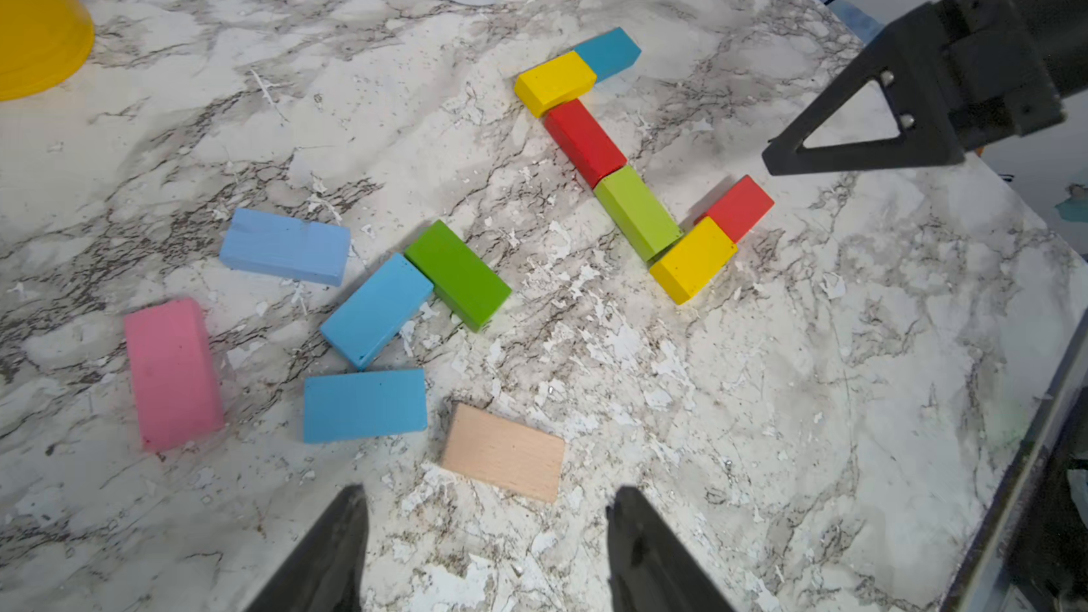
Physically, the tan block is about 60 mm in length.
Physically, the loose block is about 58 mm in length.
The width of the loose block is 31 mm.
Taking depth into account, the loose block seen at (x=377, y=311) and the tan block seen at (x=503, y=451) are 93 mm apart.
